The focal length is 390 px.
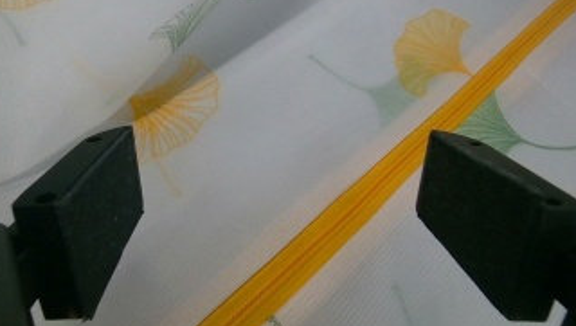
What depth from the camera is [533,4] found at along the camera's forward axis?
216 millimetres

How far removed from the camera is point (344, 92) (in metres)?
0.167

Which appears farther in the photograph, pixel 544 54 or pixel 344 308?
pixel 544 54

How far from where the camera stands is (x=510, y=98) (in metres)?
0.182

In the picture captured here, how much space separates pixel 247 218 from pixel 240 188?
0.012 meters

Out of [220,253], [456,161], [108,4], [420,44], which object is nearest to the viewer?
[456,161]

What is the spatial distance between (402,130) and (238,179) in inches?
2.79

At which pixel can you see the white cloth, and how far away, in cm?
(341, 92), 16.7 cm

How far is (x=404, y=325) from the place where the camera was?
12.8 cm

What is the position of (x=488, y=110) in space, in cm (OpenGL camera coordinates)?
(8.6, 2.3, -17.6)

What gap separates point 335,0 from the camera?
0.192 m

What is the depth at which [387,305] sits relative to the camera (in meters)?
0.130

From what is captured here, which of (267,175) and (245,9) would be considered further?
(245,9)

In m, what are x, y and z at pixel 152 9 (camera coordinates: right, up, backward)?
(-0.061, 0.069, -0.170)

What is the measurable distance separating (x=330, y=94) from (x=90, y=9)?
11.1 cm

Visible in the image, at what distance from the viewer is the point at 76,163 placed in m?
0.078

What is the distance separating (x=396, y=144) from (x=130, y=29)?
122 mm

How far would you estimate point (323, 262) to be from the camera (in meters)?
0.132
